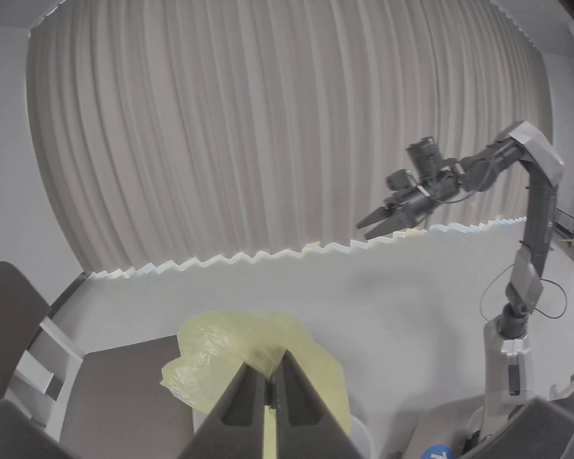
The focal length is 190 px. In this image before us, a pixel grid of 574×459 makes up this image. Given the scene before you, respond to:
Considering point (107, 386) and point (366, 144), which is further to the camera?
point (366, 144)

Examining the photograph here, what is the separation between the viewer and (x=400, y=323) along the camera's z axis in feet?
2.823

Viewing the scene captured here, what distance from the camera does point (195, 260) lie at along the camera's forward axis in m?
1.526

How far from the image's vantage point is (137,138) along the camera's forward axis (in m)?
1.024

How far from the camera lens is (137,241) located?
53.16 inches

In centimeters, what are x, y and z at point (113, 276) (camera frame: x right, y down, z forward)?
(-169.3, 42.2, 140.2)

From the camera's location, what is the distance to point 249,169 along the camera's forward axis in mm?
1286

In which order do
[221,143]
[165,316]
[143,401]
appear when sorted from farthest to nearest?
[221,143]
[165,316]
[143,401]

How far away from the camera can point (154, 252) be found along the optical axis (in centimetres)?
140.1

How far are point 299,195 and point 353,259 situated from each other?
614 mm

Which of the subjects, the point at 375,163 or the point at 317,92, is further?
the point at 375,163

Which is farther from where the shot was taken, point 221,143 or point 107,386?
point 221,143

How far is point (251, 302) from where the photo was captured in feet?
3.557

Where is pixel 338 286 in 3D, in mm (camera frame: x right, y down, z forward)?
(326, 350, 1162)

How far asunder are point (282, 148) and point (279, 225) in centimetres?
54.2

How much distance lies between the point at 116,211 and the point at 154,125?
2.434 feet

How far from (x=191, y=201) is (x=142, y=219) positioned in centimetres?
46.7

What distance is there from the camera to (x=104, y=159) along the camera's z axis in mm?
1044

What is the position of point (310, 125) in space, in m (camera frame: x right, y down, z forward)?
(0.157, -0.668, 1.171)

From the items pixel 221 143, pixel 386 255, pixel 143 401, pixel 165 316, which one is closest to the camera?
pixel 143 401

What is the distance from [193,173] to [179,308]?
3.057 ft

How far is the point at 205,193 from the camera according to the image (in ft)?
4.286

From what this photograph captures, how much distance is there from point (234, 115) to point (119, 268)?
1.673 metres
